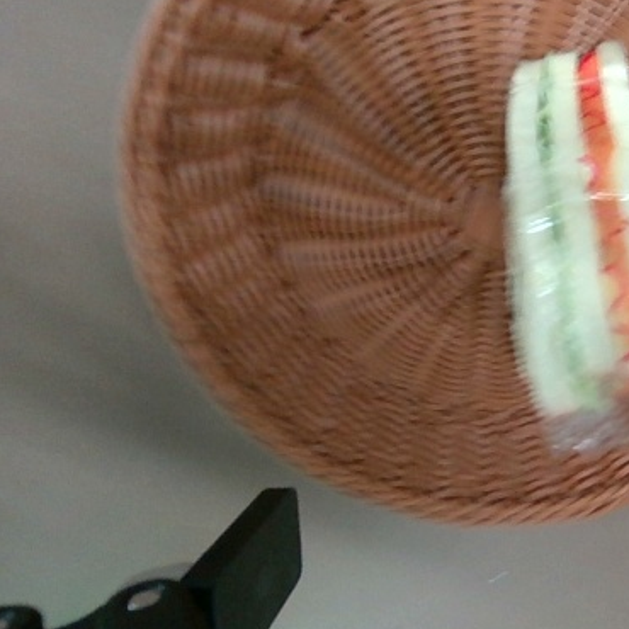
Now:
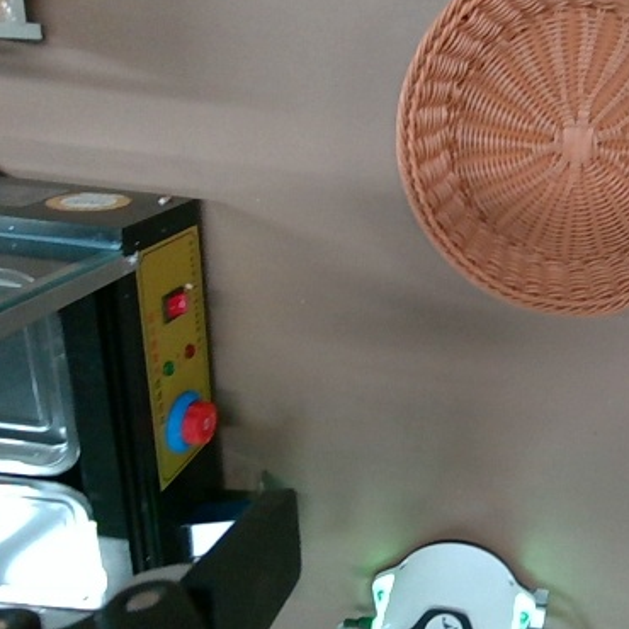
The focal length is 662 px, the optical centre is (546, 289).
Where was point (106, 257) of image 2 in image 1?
out of view
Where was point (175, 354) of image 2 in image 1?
out of view
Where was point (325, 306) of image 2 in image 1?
out of view
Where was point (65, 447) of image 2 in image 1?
out of view
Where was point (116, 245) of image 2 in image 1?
out of view
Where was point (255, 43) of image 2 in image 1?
out of view
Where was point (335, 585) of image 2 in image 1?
out of view
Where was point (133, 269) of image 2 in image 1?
out of view
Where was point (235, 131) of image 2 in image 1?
out of view
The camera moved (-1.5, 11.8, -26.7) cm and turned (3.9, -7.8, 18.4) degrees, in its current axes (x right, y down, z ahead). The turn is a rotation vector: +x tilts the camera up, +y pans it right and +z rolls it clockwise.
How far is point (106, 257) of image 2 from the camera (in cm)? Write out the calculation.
In image 1: out of view, so can't triangulate
Depth ≈ 49.7 cm
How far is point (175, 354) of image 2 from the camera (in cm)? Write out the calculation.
In image 1: out of view, so can't triangulate
Depth ≈ 59.5 cm
